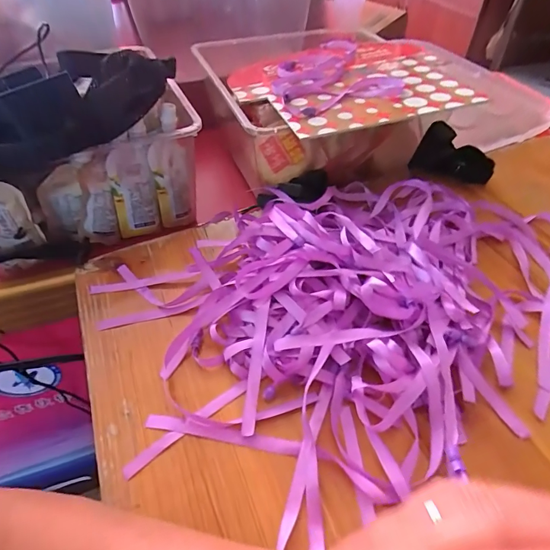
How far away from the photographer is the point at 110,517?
0.235 m

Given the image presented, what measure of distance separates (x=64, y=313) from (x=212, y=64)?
18.79 inches

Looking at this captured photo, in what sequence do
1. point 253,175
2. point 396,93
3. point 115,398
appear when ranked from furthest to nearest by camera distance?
point 253,175, point 396,93, point 115,398

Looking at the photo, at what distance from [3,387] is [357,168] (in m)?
0.578

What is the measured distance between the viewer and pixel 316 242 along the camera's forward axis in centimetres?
35.7

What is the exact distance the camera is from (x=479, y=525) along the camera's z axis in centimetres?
15.2

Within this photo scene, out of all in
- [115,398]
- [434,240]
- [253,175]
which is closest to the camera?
[115,398]

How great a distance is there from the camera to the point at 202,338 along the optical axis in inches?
13.68

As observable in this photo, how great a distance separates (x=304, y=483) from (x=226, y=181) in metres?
0.496

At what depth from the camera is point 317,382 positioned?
315 millimetres

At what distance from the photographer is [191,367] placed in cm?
34.0

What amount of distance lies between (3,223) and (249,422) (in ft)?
1.126

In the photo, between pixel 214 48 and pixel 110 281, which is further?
pixel 214 48

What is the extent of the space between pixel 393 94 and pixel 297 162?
0.446ft

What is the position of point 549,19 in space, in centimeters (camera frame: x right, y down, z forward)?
(108.4, -101.1, 154.3)

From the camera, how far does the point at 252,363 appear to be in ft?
1.043

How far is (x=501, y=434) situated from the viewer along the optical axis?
29.9cm

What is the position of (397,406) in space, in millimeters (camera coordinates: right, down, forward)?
(87, 94, 277)

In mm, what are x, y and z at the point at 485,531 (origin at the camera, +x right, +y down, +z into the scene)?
(80, 97, 148)

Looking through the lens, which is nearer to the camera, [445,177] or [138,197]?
[138,197]

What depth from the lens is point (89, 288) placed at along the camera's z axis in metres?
0.398

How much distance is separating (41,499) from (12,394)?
1.316ft

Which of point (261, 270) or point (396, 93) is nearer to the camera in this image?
point (261, 270)
